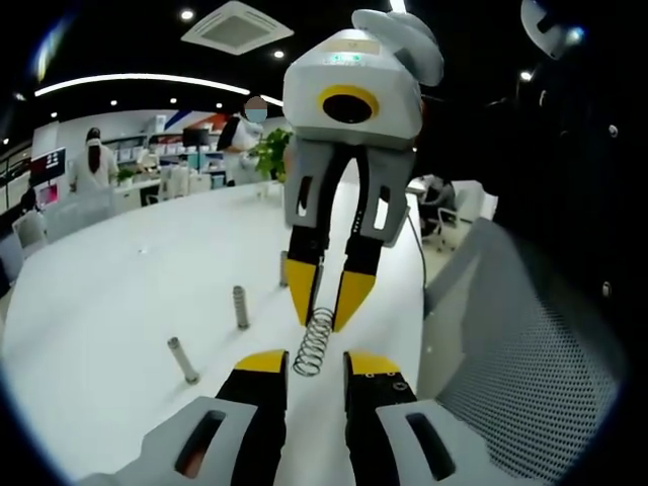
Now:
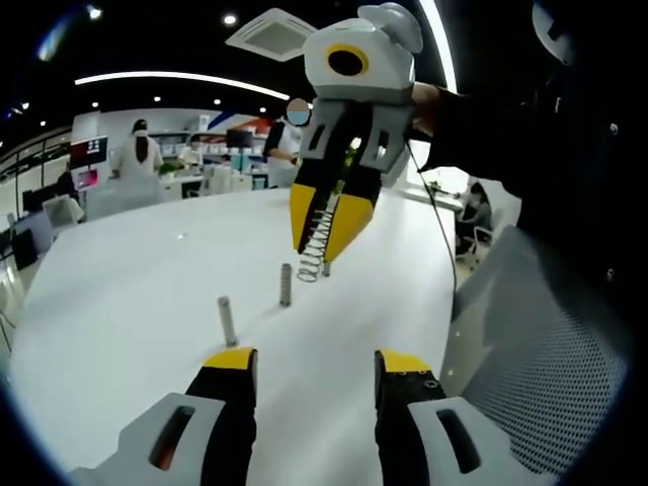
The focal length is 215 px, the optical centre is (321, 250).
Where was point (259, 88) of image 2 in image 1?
[216, 84]
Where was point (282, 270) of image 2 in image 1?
[235, 294]
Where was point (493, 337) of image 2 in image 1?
[471, 341]
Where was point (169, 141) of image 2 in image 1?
[126, 145]
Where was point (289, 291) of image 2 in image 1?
[245, 314]
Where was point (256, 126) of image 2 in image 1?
[213, 122]
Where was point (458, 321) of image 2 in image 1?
[430, 319]
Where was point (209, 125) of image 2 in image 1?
[165, 124]
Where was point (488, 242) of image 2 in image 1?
[453, 222]
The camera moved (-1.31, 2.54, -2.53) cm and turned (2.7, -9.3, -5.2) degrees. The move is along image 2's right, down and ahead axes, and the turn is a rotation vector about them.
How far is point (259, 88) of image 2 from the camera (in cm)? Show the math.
Match in image 1: (216, 84)
Lens distortion: too large to triangulate
Estimated depth ≈ 355.2 cm
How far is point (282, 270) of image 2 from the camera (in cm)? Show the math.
Match in image 1: (235, 294)
Lens distortion: too large to triangulate
Estimated depth ≈ 26.5 cm
